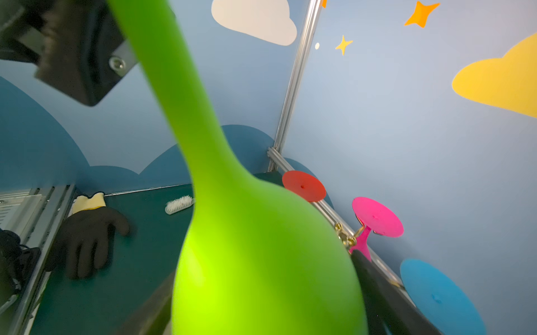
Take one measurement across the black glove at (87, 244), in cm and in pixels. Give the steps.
Physical size: about 13.8 cm
Endpoints: (61, 225), (107, 259)
Apparent size = sqrt((107 - 61)^2 + (259 - 225)^2) = 57 px
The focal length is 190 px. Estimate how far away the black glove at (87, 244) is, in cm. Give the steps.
Depth = focal length * physical size / apparent size = 190 * 13.8 / 57 = 46.0 cm
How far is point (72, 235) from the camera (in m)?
0.430
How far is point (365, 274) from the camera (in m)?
0.076
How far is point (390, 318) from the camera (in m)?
0.061
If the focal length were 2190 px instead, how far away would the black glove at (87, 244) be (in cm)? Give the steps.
Depth = focal length * physical size / apparent size = 2190 * 13.8 / 57 = 530.2 cm
